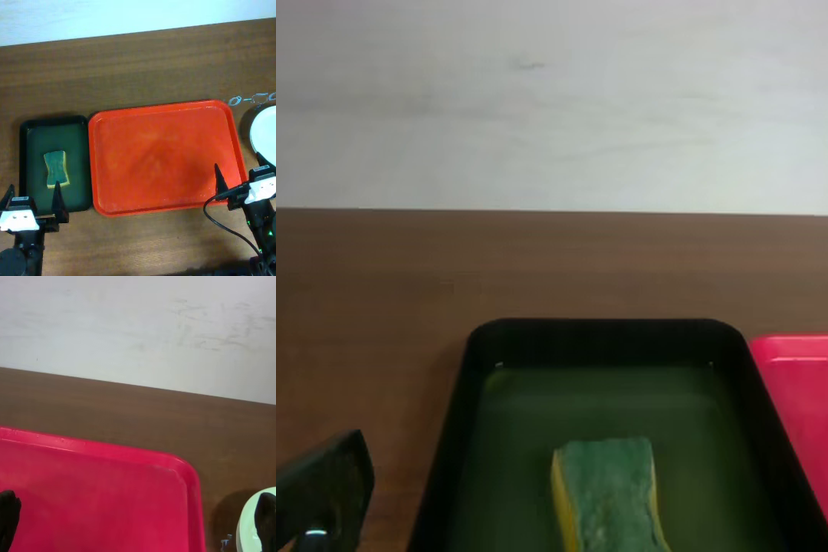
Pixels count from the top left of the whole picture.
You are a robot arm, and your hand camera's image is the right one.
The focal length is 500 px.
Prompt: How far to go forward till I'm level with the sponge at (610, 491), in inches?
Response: 4 inches

